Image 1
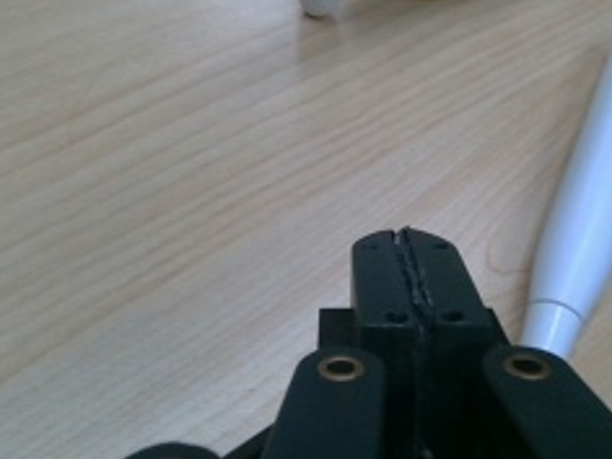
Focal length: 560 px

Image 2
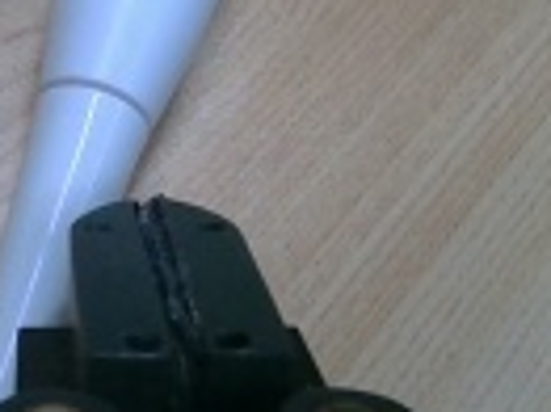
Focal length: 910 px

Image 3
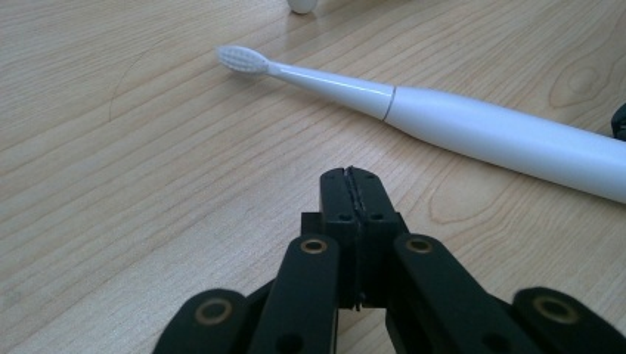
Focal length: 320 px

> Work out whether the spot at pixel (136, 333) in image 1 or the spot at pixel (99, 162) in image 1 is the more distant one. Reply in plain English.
Of the spot at pixel (136, 333) in image 1 and the spot at pixel (99, 162) in image 1, the more remote from the camera is the spot at pixel (99, 162) in image 1.
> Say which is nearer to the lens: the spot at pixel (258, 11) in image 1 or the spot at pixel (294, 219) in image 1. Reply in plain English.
Between the spot at pixel (258, 11) in image 1 and the spot at pixel (294, 219) in image 1, the one closer to the camera is the spot at pixel (294, 219) in image 1.
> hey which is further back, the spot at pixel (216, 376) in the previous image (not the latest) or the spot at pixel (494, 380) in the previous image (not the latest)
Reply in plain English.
Of the spot at pixel (216, 376) in the previous image (not the latest) and the spot at pixel (494, 380) in the previous image (not the latest), the more distant from the viewpoint is the spot at pixel (494, 380) in the previous image (not the latest).
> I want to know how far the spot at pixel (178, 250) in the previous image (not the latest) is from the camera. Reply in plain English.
The distance from the camera to the spot at pixel (178, 250) in the previous image (not the latest) is 9.2 cm.
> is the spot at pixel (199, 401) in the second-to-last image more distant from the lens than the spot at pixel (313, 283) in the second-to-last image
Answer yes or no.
No.
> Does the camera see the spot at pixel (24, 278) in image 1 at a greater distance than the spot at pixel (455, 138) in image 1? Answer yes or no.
No.
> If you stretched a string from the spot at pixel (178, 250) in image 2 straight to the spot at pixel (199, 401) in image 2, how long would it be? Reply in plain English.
A straight line from the spot at pixel (178, 250) in image 2 to the spot at pixel (199, 401) in image 2 would be 1.9 cm long.
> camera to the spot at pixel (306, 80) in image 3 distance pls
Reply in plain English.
The z-distance from the camera to the spot at pixel (306, 80) in image 3 is 14.7 cm.
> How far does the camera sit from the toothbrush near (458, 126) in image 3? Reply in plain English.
The distance from the camera to the toothbrush near (458, 126) in image 3 comes out to 13.6 cm.
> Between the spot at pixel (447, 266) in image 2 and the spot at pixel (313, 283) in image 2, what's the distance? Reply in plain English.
Straight-line distance, the spot at pixel (447, 266) in image 2 to the spot at pixel (313, 283) in image 2: 2.2 cm.
